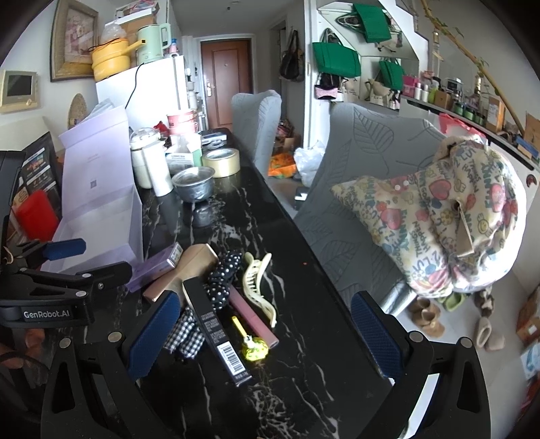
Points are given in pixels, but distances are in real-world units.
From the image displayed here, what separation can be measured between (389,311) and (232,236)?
31.9 cm

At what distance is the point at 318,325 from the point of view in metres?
0.221

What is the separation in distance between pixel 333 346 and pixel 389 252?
15.8 cm

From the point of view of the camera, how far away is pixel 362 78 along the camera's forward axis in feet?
5.147

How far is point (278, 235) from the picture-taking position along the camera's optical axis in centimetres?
34.2

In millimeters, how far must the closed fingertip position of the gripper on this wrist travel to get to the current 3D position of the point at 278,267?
164

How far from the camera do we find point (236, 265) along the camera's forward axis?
264mm

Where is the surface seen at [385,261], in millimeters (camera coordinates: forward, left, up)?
(333, -220, -56)

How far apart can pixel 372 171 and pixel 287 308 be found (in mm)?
328

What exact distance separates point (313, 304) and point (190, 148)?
1.531 ft

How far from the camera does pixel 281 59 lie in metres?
2.249

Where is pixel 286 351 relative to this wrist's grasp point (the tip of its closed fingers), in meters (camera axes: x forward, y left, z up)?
(0.069, -0.021, -0.095)

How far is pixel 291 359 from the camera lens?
190mm

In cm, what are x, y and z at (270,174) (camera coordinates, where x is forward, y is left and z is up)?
(199.5, -5.3, 55.0)

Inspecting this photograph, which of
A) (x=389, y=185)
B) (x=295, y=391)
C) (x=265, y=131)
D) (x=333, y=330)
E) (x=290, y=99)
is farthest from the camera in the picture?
(x=290, y=99)

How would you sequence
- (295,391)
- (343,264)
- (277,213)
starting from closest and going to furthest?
(295,391) < (277,213) < (343,264)

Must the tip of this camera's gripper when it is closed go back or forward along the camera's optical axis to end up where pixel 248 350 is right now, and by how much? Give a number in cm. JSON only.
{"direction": "forward", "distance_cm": 4.8}

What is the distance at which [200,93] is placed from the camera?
281.1 centimetres

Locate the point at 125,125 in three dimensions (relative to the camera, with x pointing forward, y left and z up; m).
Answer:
(0.418, 0.383, 0.288)

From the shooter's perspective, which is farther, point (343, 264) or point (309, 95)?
point (309, 95)

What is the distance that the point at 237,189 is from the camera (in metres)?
0.462

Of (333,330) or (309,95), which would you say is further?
(309,95)

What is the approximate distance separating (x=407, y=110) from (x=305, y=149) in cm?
105.0

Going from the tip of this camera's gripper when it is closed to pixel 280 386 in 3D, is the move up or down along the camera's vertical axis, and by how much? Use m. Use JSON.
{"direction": "down", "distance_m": 0.121}

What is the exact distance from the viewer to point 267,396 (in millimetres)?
158

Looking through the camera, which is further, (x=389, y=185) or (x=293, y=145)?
(x=293, y=145)

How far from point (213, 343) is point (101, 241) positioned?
345 mm
